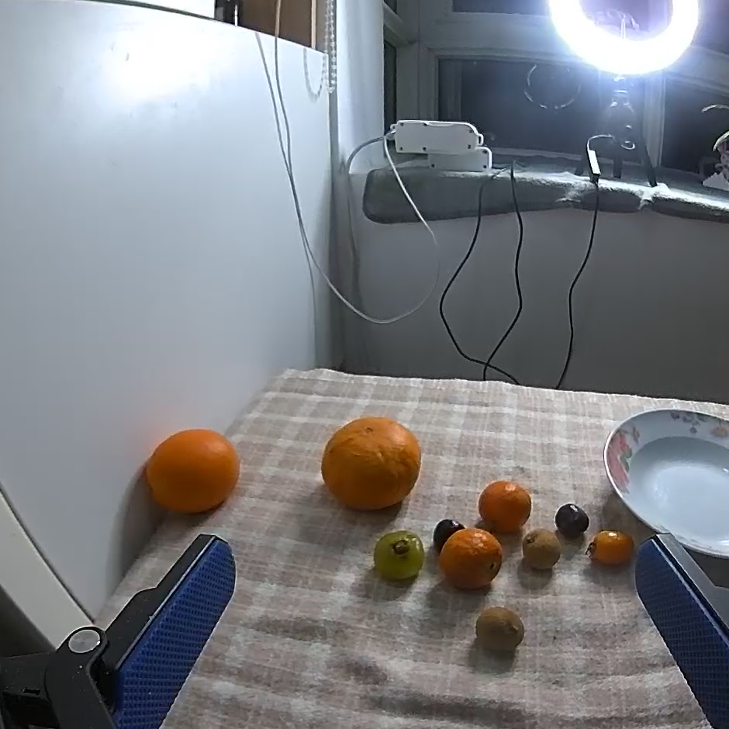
<question>If the camera turned away from the white floral plate @ column 706, row 492 by mistake, from which edge of the view would the white floral plate @ column 706, row 492 leave, right or left?</question>
<answer>Right.</answer>
<question>Which side edge, left or right, would the white floral plate @ column 706, row 492 leave the frame through if it took the shortest horizontal path out?</question>
<answer>Right.</answer>
